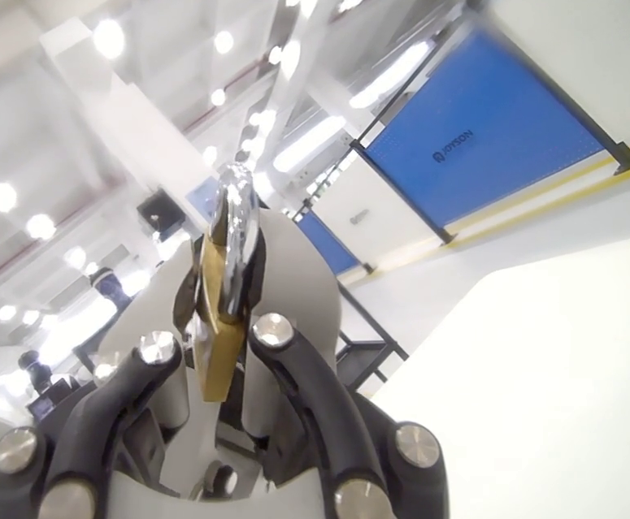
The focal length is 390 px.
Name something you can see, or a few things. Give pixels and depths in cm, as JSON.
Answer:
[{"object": "silver shackle", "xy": [237, 218], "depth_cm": 10.2}, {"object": "brass padlock", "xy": [211, 338], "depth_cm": 10.4}]

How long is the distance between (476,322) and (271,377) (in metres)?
0.59

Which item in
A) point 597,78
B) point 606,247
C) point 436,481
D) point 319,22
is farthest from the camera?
point 319,22

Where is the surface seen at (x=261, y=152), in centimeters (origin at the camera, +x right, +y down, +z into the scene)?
(-80.2, -161.3, 578.9)

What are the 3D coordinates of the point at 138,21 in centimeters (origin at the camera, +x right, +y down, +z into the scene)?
(-154.5, -214.3, 314.0)

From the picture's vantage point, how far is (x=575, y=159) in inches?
92.23

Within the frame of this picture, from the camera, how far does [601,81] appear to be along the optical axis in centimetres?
198.5

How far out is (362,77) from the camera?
598.6 cm

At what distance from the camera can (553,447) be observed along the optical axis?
1.127 ft

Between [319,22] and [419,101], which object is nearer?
[419,101]

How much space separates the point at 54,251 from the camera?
14.973 feet

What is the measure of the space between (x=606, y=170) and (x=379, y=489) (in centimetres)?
269.4

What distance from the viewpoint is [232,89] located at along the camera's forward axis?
503.2cm

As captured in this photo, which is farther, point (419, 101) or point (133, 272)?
point (133, 272)

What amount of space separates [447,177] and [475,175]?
200mm

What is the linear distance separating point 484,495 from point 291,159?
5832 millimetres

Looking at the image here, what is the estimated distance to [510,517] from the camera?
1.032 ft

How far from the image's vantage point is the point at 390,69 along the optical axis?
5.81m
